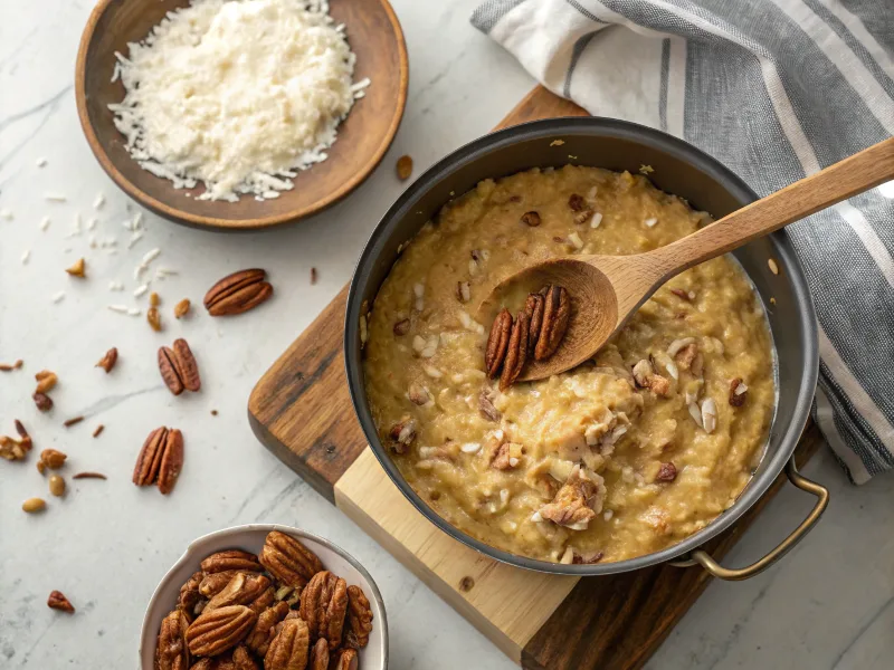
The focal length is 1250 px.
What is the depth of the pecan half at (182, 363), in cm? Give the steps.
Endpoints: (176, 339), (194, 392)
Real size ≈ 3.0 cm
Size in the image = √((194 - 176)² + (392 - 339)²) = 56 px
Distance from the camera = focal length × real size / size in the image = 1250 × 3.0 / 56 = 67.0 cm
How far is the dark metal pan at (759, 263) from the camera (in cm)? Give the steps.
Endpoints: (343, 347), (818, 347)
Real size ≈ 22.6 cm
Size in the image = 818 - 343 = 475 px
Distance from the camera = focal length × real size / size in the image = 1250 × 22.6 / 475 = 59.5 cm
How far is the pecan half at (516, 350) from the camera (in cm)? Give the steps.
Endpoints: (523, 311), (505, 389)
Real size ≈ 3.8 cm
Size in the image = √((523 - 505)² + (389 - 311)²) = 80 px
Distance from the camera = focal length × real size / size in the image = 1250 × 3.8 / 80 = 59.4 cm
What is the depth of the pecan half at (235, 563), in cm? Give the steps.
Endpoints: (200, 566), (260, 563)
Real size ≈ 3.0 cm
Size in the image = √((260 - 200)² + (566 - 563)²) = 60 px
Distance from the camera = focal length × real size / size in the image = 1250 × 3.0 / 60 = 62.5 cm
